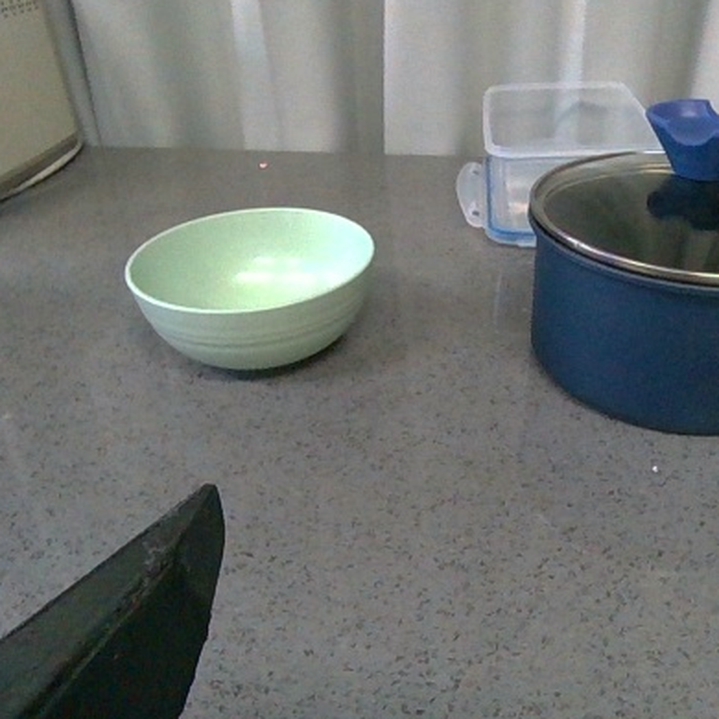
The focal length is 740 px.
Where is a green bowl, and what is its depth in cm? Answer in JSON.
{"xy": [249, 286], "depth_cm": 47.0}
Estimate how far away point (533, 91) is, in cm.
71.3
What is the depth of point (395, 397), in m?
0.391
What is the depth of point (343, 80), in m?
0.748
